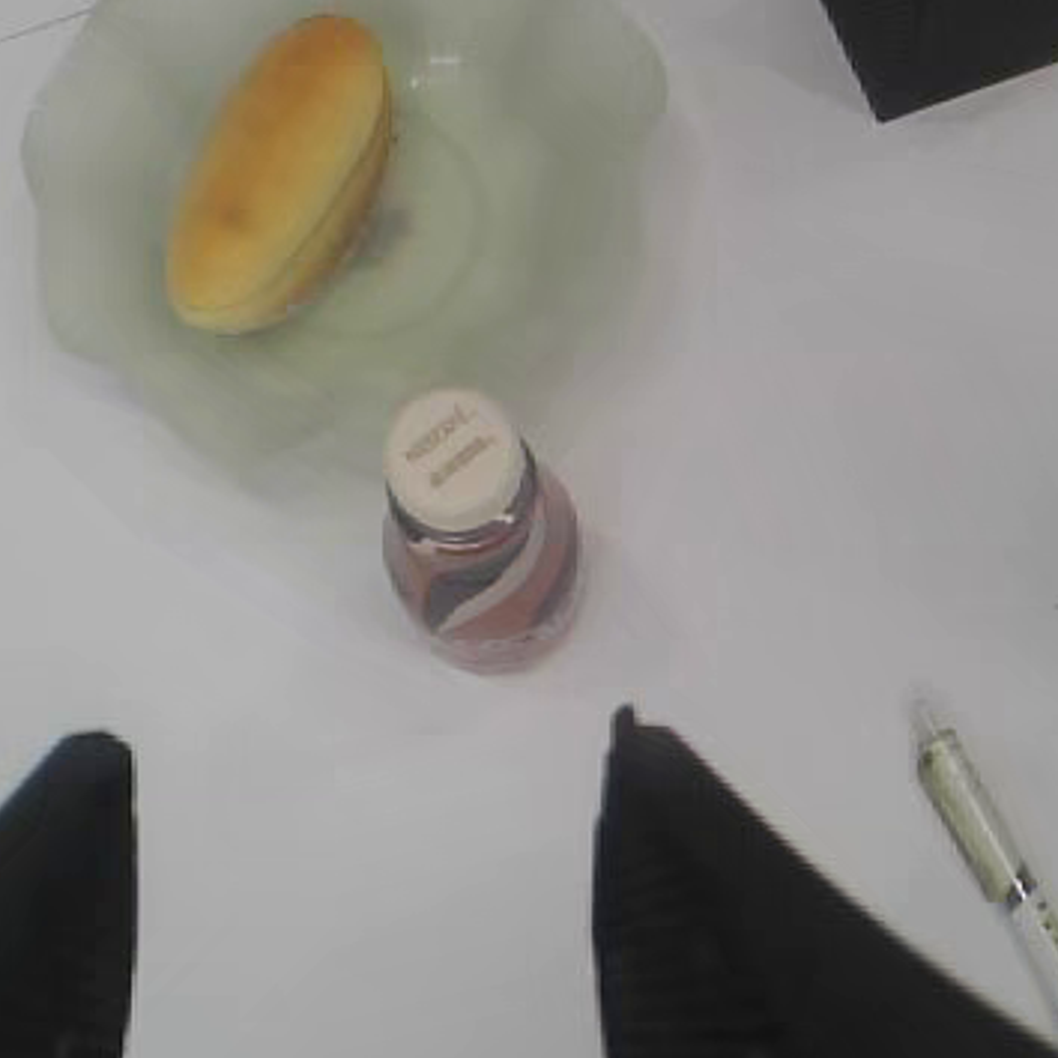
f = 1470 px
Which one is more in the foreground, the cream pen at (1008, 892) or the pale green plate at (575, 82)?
The cream pen sits closer.
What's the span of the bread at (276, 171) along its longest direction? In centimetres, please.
Somewhere around 11.8 centimetres.
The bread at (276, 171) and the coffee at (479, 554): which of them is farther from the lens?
That's the bread.
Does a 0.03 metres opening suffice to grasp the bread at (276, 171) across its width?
No
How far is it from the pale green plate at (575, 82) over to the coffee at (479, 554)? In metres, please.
Around 0.212 metres, point to point.
